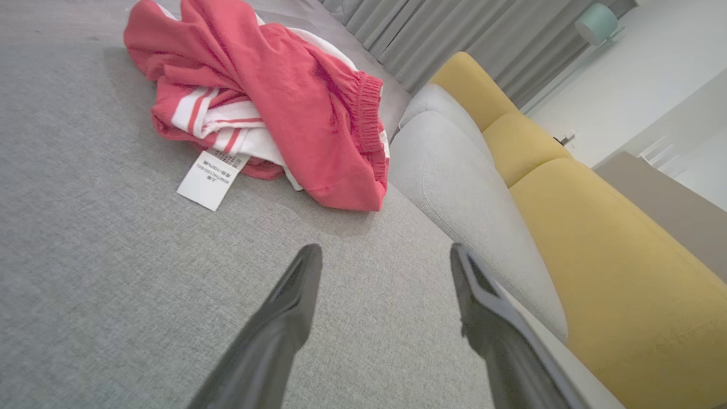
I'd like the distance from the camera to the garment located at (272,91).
The range from the camera to the garment located at (272,91) is 24.4cm.
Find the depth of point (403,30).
The distance from the camera to point (403,30) comes out to 346.4cm.
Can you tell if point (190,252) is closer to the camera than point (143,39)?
Yes
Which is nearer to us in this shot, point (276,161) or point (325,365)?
Of point (276,161) and point (325,365), the camera is closer to point (325,365).
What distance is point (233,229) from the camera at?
From the viewpoint of this photo, point (233,229) is 21.7cm away.
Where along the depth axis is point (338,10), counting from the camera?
Point (338,10) lies at roughly 350.3cm from the camera.
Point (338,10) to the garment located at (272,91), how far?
Point (338,10) and the garment located at (272,91) sit about 379.2cm from each other.
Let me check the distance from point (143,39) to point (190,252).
Point (143,39) and point (190,252) sit about 17.9cm from each other.
